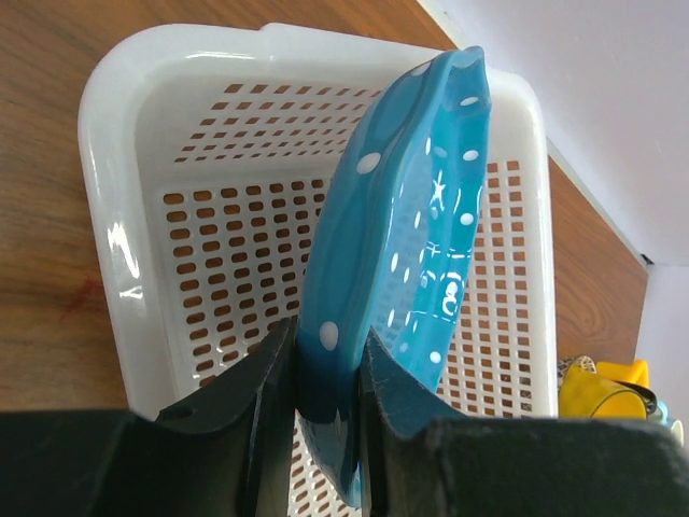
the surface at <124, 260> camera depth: 12.0 cm
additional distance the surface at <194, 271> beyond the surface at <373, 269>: 12.4 cm
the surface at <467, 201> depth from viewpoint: 23.6 cm
